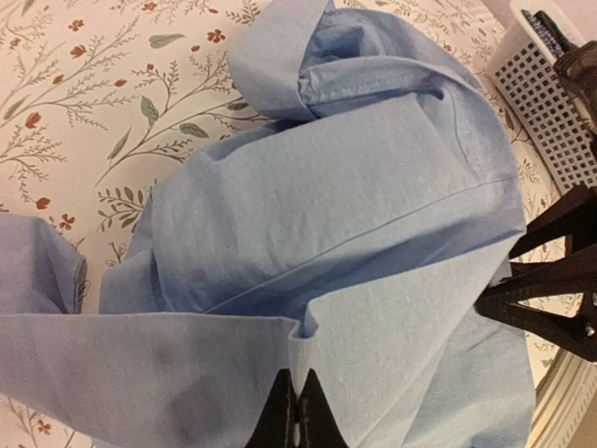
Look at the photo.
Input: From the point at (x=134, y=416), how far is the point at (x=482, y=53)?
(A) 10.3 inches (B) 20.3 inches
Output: (B) 20.3 inches
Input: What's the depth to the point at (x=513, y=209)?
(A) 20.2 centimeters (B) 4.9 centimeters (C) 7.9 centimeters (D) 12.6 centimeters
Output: (D) 12.6 centimeters
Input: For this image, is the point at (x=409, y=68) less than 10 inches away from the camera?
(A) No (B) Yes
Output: (B) Yes
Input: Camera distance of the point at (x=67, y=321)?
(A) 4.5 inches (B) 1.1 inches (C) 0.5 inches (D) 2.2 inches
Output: (A) 4.5 inches
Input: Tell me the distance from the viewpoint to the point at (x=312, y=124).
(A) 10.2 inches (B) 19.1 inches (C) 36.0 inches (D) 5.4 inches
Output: (D) 5.4 inches
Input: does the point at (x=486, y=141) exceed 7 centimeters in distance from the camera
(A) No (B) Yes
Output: (B) Yes
